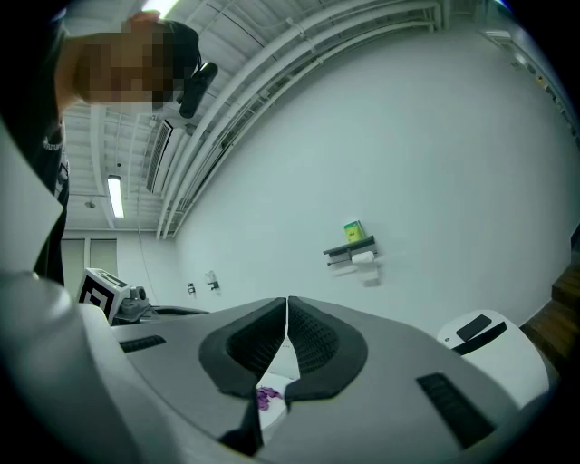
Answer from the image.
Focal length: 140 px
**Question:** Estimate the real-world distance between the surface at (322, 259) and the surface at (293, 293). (in metres) Leave out the unit.
**Answer:** 0.37

**Question:** depth of the surface at (282, 233)
(in metres) Leave out the unit.
**Answer:** 1.07

**Question:** Find the distance between the surface at (293, 293) and the camera. (in metres) Leave out the unit.
**Answer:** 1.01

**Question:** What is the depth value of the surface at (257, 292), in metres? Leave out the unit.
**Answer:** 1.23

**Question:** How far into the scene is the surface at (246, 149), counting from the camera, in metres? Leave out the unit.
**Answer:** 1.35

**Question:** how far away is the surface at (177, 273) from the camera in this shot
(in metres) Leave out the unit.
**Answer:** 2.94

